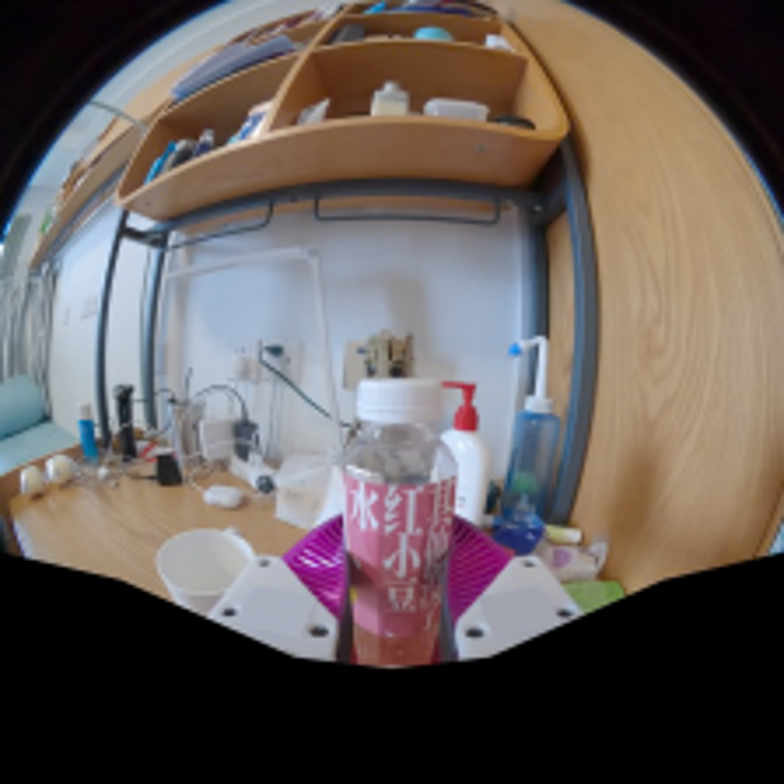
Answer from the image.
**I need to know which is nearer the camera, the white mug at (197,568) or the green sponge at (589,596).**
The white mug.

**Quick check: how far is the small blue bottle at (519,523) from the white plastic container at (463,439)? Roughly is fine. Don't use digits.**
Six inches.

